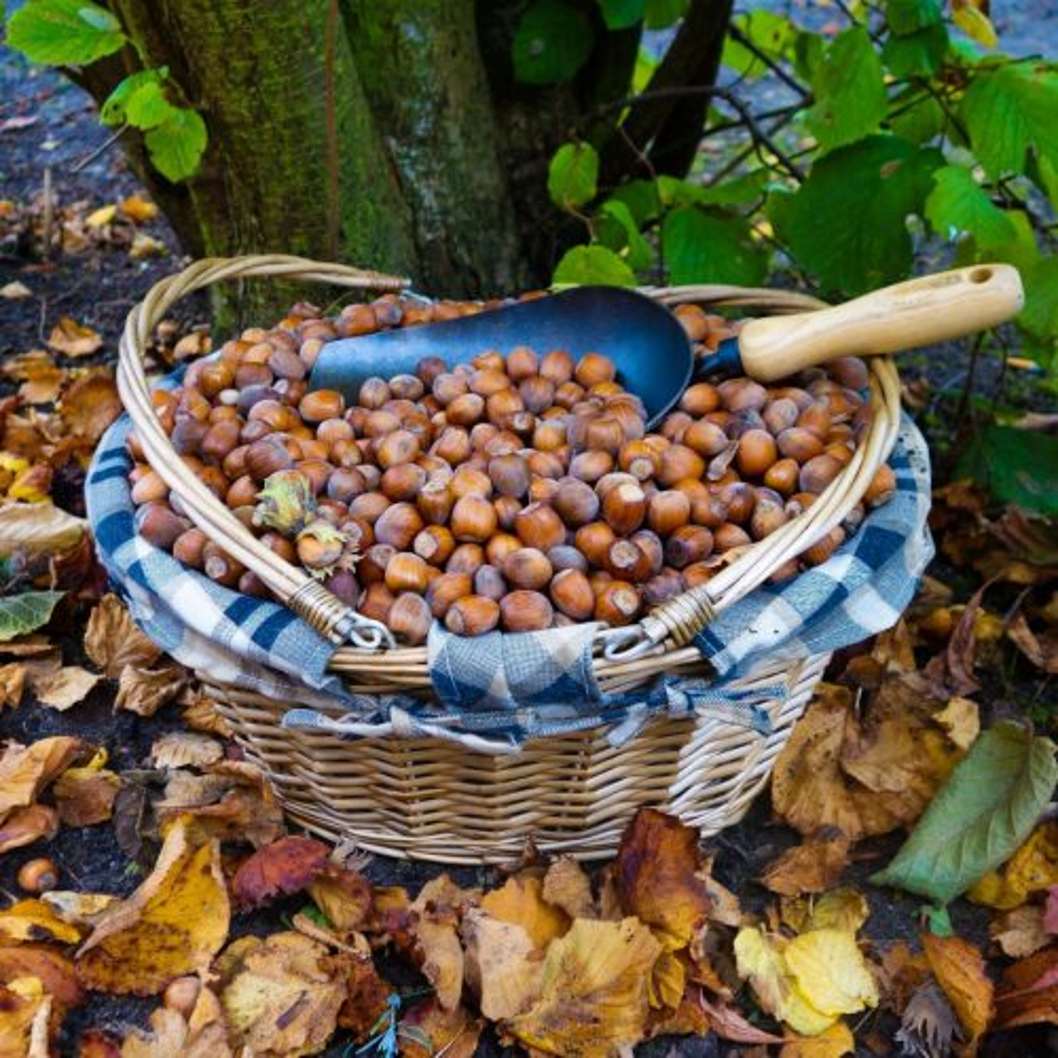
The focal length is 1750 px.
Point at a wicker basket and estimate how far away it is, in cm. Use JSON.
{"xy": [544, 771], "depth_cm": 76.6}
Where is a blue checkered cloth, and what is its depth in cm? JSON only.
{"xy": [513, 665], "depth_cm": 69.5}
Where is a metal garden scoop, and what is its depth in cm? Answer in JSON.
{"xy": [667, 341], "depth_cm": 87.0}
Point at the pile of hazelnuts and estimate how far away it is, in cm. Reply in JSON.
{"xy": [498, 475], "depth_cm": 77.7}
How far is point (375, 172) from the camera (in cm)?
101.3
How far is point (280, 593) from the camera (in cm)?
70.9
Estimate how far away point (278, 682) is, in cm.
73.6
